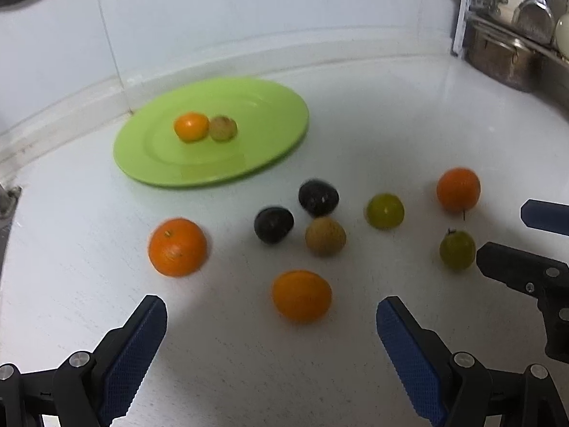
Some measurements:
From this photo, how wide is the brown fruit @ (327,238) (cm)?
2.6 cm.
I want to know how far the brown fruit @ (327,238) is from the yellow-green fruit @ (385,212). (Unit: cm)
5.0 cm.
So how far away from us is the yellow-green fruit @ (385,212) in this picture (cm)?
20.2 cm.
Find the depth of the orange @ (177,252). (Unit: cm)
18.0 cm.
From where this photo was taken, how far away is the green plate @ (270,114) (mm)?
319 mm.
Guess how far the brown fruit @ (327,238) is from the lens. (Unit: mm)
191 mm.
